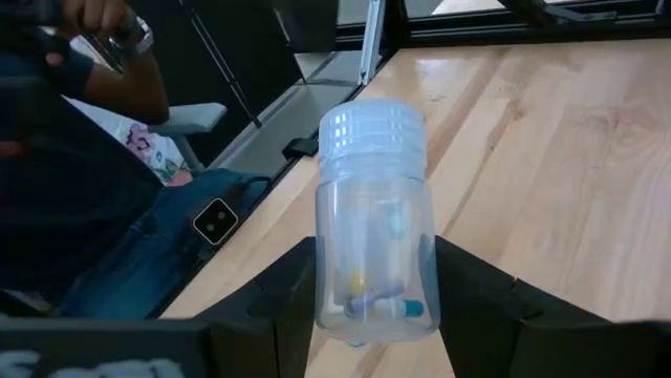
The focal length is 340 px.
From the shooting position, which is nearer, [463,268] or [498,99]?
[463,268]

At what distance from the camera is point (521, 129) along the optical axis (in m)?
0.358

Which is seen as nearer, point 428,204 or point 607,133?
point 428,204

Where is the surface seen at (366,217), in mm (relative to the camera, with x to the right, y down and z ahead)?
(8, 7, 89)

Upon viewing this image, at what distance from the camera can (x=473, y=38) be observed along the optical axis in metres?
0.499

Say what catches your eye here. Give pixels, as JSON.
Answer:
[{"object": "clear bottle", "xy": [374, 219]}]

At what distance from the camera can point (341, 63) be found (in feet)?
8.945

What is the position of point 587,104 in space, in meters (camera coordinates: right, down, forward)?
(0.261, -0.090, 0.349)

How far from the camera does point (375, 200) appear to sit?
89 mm

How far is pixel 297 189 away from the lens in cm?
42.3

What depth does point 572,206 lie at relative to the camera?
11.01 inches

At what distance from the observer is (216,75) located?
83.10 inches

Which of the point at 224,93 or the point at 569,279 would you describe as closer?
the point at 569,279

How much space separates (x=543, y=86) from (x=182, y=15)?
2.026m

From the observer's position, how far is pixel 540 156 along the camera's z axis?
325 millimetres

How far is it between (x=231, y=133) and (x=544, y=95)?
216.0 cm

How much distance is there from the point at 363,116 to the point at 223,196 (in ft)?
1.082

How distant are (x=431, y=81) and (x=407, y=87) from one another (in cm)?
3.5
